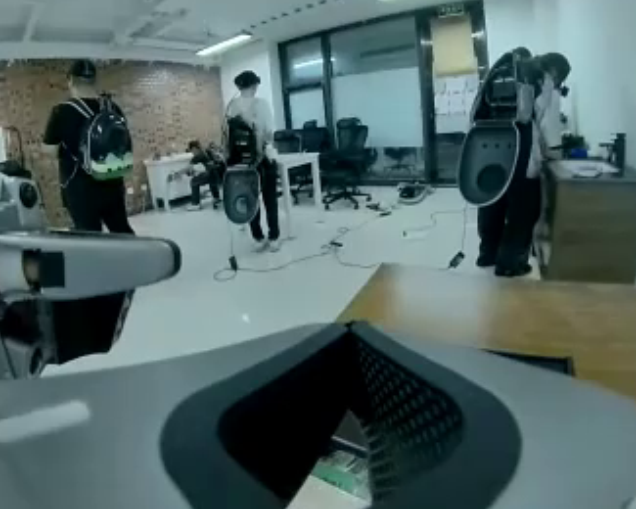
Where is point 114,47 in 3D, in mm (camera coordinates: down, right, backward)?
(-2860, -3193, -3328)

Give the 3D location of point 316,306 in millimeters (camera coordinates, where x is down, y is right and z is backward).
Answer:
(310, -14, -1804)

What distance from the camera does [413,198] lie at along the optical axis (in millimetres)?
3377

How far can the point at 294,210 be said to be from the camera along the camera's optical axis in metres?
3.578

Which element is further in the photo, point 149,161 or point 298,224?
point 149,161

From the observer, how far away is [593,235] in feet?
3.332

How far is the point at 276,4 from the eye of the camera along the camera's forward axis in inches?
119.33

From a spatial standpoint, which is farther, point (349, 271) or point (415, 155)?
point (415, 155)

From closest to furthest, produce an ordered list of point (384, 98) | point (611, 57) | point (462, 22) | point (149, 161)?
point (611, 57) < point (462, 22) < point (384, 98) < point (149, 161)

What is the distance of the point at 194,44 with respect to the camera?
12.930 feet

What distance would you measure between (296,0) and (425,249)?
3.554 metres

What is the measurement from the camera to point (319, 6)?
10.434 feet

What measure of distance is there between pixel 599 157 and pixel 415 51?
2.947m

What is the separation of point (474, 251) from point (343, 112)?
311.5 cm

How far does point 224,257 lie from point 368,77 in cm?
318.2

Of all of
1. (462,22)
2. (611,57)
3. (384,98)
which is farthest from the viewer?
(384,98)

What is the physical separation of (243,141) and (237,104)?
0.335 m

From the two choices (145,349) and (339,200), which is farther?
(339,200)

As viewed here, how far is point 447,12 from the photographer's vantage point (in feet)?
8.876

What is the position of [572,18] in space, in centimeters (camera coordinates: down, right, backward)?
(-178.2, 203.9, -134.6)

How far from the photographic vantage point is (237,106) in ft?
7.014

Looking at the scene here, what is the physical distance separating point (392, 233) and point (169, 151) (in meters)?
4.057

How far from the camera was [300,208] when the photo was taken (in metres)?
3.592
